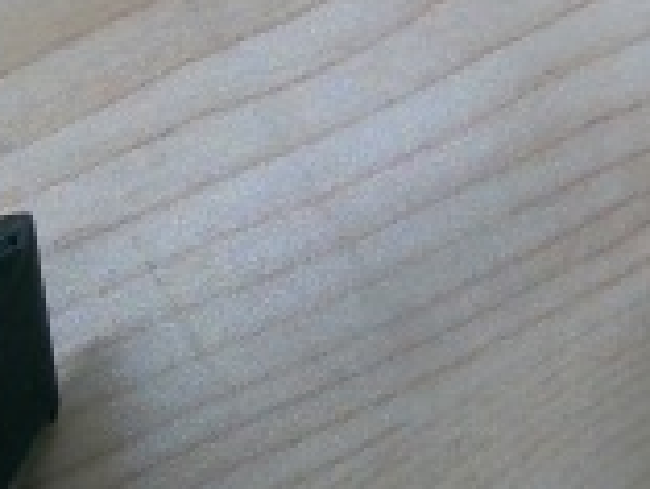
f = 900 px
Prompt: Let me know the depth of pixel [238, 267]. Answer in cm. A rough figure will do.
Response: 11 cm

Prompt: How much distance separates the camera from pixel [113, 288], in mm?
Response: 109 mm

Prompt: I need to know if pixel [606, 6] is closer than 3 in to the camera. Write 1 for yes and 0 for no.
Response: 0

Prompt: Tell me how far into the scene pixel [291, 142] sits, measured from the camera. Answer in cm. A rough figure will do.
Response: 12 cm

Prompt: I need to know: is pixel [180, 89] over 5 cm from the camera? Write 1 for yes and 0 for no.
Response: 1

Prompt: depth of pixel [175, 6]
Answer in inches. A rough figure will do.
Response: 5 in

